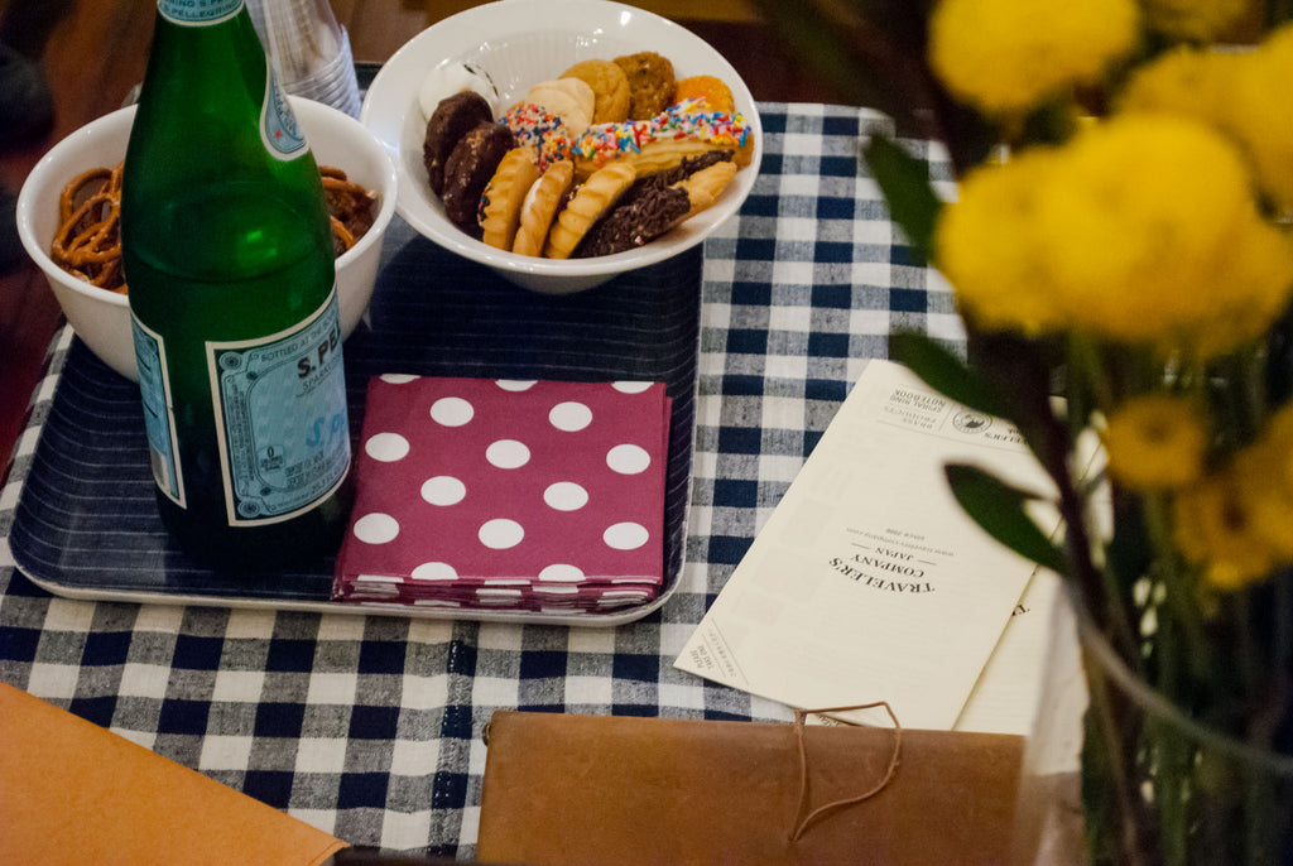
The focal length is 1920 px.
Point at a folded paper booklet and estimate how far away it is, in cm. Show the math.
Position in the image: (881, 571)
Opposite edges: (812, 705), (965, 410)
Size in the image = √((965 - 812)² + (705 - 410)²) = 332 px
Physical size ≈ 13.4 cm
Depth = focal length · physical size / size in the image = 1920 · 13.4 / 332 = 77.5 cm
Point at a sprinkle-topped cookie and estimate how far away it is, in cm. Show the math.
Position in the image: (661, 130)
Opposite edges: (572, 147), (744, 120)
Size in the image = √((744 - 572)² + (147 - 120)²) = 174 px
Physical size ≈ 8.0 cm
Depth = focal length · physical size / size in the image = 1920 · 8.0 / 174 = 88.3 cm
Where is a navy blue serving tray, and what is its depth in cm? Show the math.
Position in the image: (397, 331)
Opposite edges: (9, 533), (697, 311)
Size in the image = √((697 - 9)² + (533 - 311)²) = 723 px
Physical size ≈ 32.0 cm
Depth = focal length · physical size / size in the image = 1920 · 32.0 / 723 = 85.0 cm
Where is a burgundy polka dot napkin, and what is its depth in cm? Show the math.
Position in the image: (508, 494)
Opposite edges: (356, 506), (663, 484)
Size in the image = √((663 - 356)² + (506 - 484)²) = 308 px
Physical size ≈ 12.7 cm
Depth = focal length · physical size / size in the image = 1920 · 12.7 / 308 = 79.2 cm
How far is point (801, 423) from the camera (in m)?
0.842
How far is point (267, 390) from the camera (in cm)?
70.4
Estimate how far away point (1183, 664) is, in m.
0.498
